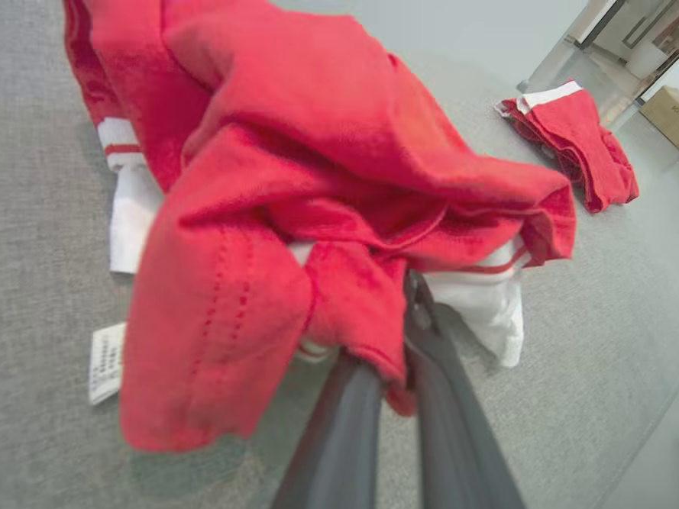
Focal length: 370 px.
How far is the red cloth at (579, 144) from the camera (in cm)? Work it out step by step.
True span ≈ 13.4 cm
Endpoints: (546, 102), (624, 202)
Span in the image = √((624 − 546)² + (202 − 102)²) = 127 px
Depth = focal length × true span / span in the image = 370 × 13.4 / 127 = 39.0 cm
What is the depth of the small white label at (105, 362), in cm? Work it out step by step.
True span ≈ 2.2 cm
Endpoints: (102, 401), (109, 327)
Span in the image = √((109 − 102)² + (401 − 327)²) = 74 px
Depth = focal length × true span / span in the image = 370 × 2.2 / 74 = 11.0 cm
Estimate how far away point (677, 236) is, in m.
1.653
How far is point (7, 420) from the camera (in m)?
0.091
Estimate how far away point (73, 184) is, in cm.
12.9
